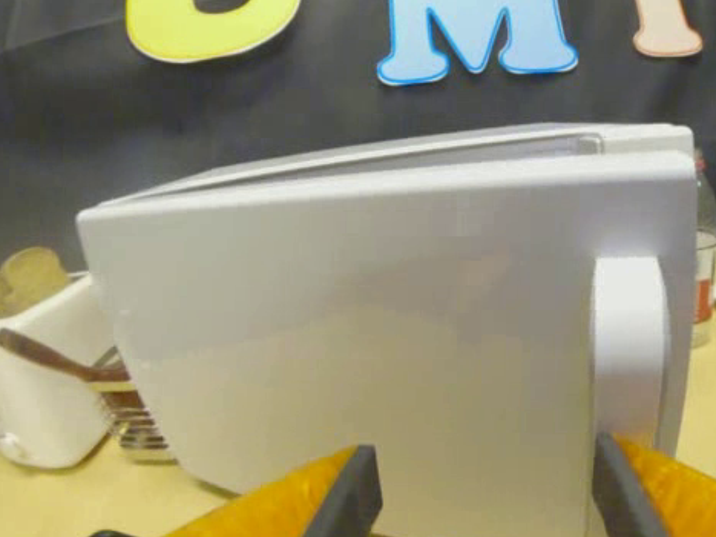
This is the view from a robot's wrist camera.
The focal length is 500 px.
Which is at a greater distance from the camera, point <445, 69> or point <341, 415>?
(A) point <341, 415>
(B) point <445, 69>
(B)
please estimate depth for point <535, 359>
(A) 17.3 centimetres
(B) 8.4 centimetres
(A)
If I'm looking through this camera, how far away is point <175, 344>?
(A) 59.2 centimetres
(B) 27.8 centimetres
(B)
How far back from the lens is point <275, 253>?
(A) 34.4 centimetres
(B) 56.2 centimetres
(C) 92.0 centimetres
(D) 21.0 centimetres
(D)
